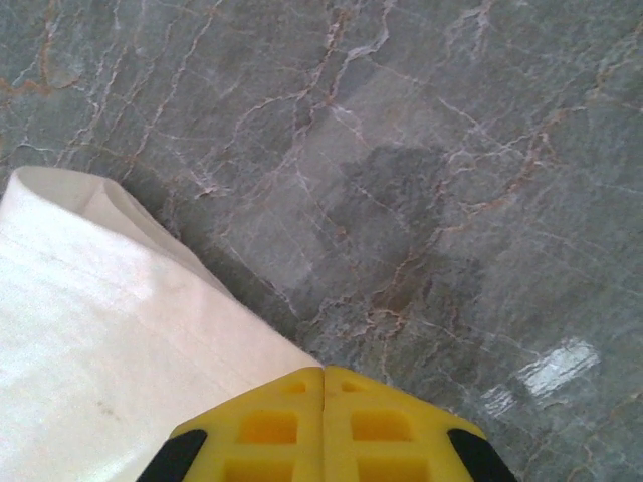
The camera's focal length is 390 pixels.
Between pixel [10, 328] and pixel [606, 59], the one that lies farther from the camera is pixel [10, 328].
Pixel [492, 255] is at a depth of eleven centimetres.
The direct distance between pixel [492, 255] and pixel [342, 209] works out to four centimetres.
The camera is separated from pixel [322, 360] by twelve centimetres.
